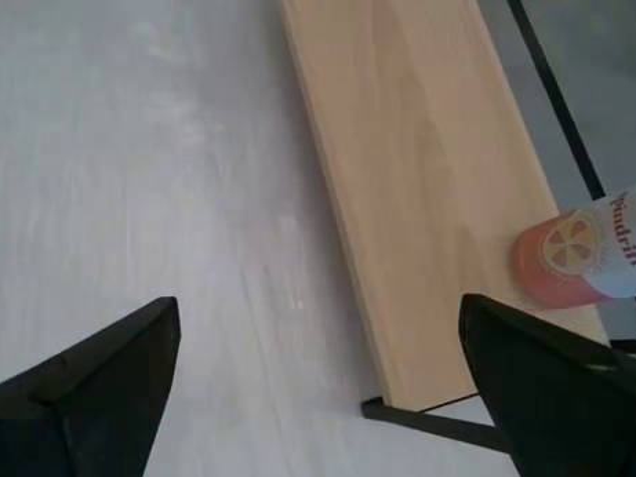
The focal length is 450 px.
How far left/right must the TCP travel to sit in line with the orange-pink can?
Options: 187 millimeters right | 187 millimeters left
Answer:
187 millimeters right
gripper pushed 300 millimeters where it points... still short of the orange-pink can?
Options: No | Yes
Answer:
No
